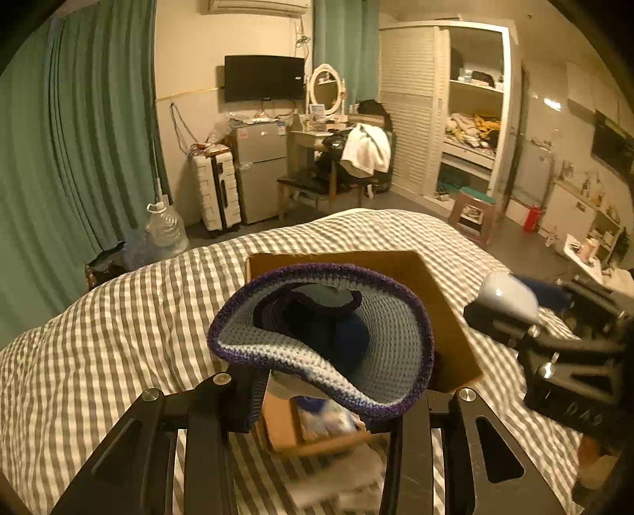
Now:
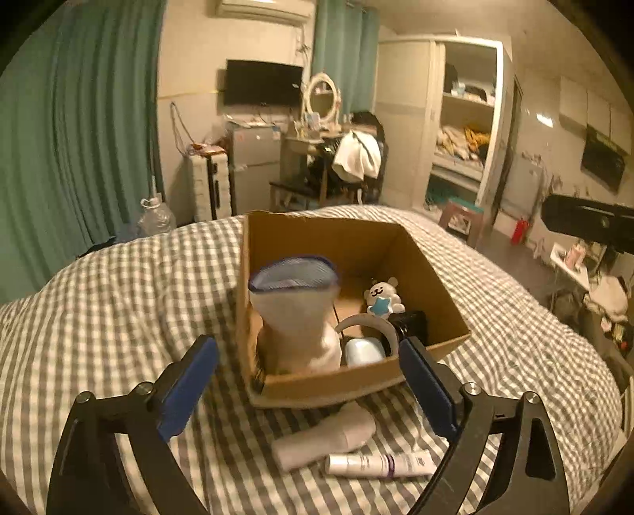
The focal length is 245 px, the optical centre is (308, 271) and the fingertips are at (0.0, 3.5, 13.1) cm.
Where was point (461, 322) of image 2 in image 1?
[475, 363]
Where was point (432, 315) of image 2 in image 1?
[444, 348]
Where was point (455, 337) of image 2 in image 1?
[469, 380]
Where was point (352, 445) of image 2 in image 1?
[360, 483]
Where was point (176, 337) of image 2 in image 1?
[186, 384]
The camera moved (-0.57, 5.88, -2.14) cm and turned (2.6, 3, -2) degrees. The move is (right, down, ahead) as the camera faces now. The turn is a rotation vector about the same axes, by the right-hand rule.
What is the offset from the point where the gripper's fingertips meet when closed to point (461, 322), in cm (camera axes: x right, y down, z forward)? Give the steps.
Match in image 1: (475, 363)
Lens distortion: too large to triangulate
Depth by eye ≈ 22.4 cm
Right of the camera ≈ 16.7 cm
Down from the camera ≈ 5.6 cm
From the fingertips = (right, down, depth) − fingertips = (16.7, 5.6, 22.4) − (0.0, 3.5, 13.1) = (16.7, 2.1, 9.3) cm
Between the fingers? no
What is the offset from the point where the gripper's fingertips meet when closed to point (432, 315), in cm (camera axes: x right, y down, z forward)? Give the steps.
Match in image 1: (444, 348)
Lens distortion: too large to triangulate
Depth by eye ≈ 26.7 cm
Right of the camera ≈ 15.1 cm
Down from the camera ≈ 5.3 cm
From the fingertips = (right, down, depth) − fingertips = (15.1, 5.3, 26.7) − (0.0, 3.5, 13.1) = (15.1, 1.8, 13.6) cm
Between the fingers? no
